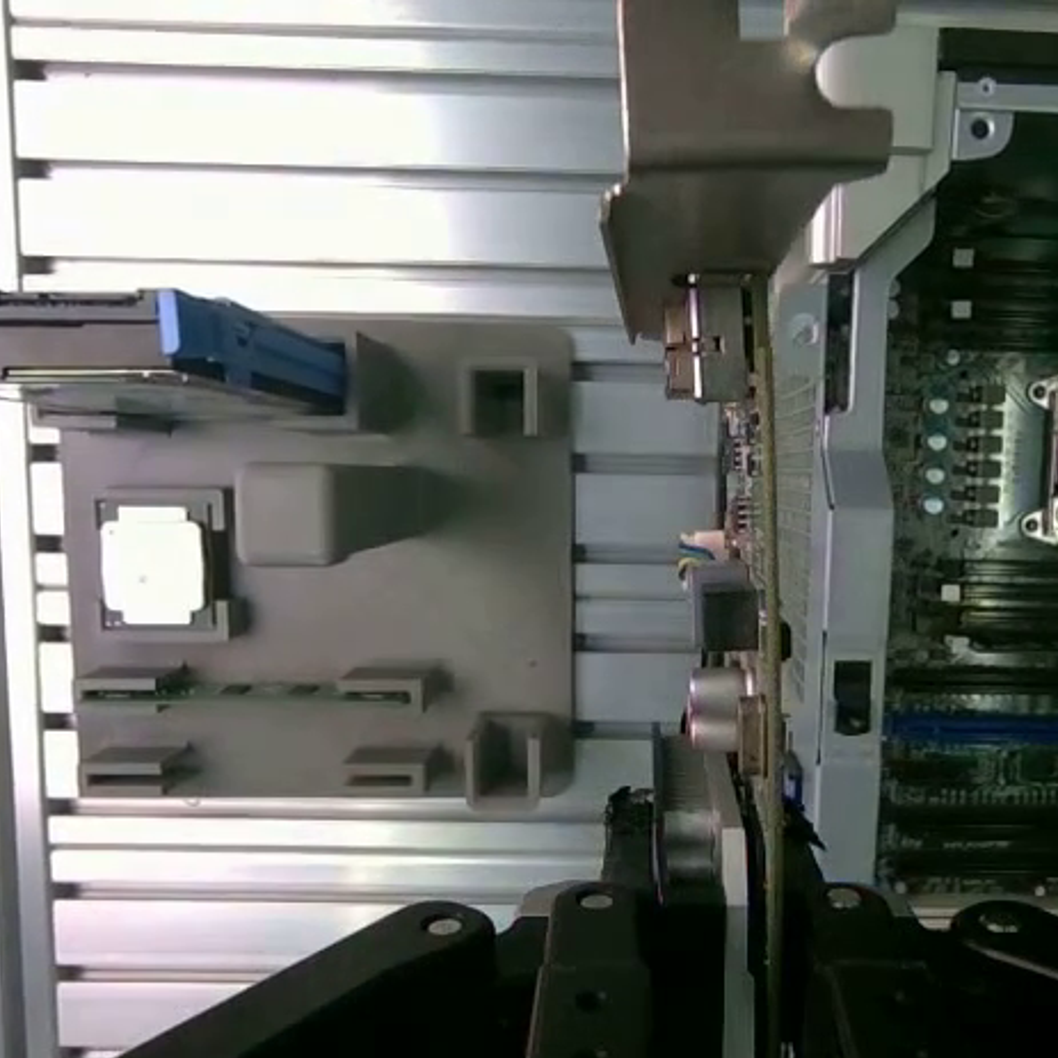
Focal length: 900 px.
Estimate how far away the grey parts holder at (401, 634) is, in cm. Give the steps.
Physical size ≈ 21.6 cm
Edges: (69, 562), (570, 562)
Size in pixels = 570 - 69 = 501 px
Distance = focal length * physical size / size in pixels = 900 * 21.6 / 501 = 38.8 cm
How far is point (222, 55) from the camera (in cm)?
37.6
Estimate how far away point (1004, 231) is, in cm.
36.1
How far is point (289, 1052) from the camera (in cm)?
8.2
